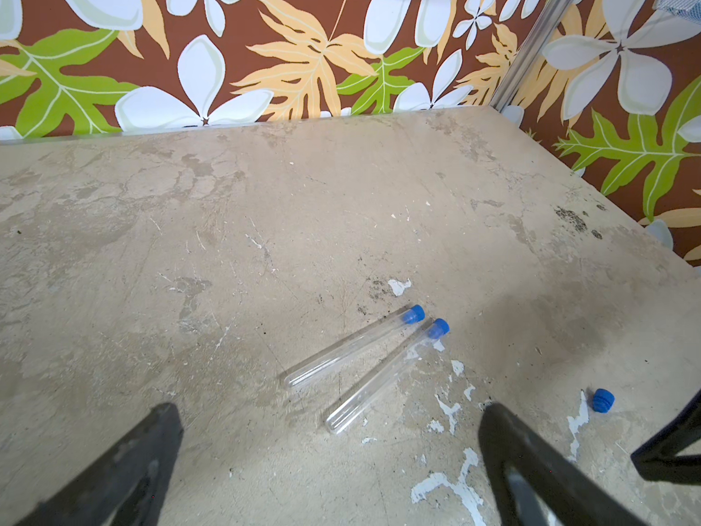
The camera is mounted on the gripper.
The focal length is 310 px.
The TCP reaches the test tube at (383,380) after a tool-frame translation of 1.9 inches right, 5.7 inches down and 5.6 inches forward.
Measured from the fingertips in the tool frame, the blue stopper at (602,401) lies 11.0 inches right, 7.3 inches down and 6.0 inches forward.
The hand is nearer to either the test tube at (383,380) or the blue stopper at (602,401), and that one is the test tube.
